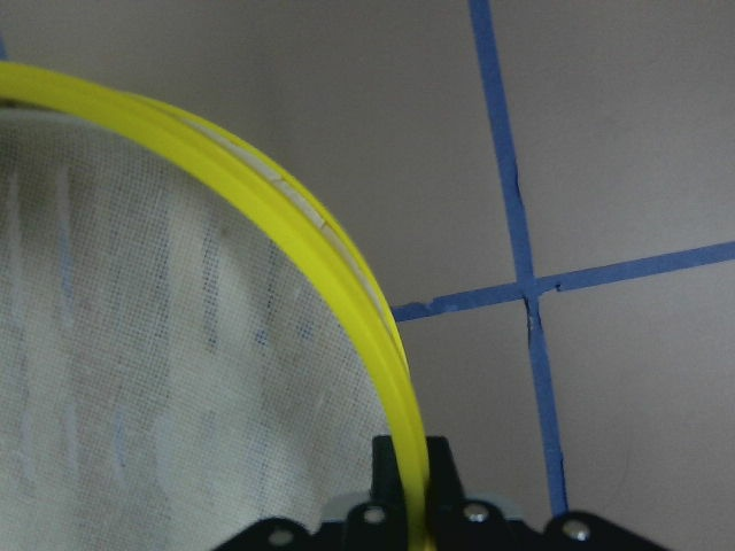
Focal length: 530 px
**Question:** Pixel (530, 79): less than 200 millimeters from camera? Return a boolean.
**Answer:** false

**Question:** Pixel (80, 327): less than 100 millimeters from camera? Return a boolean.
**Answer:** false

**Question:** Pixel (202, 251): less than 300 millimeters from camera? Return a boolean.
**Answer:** true

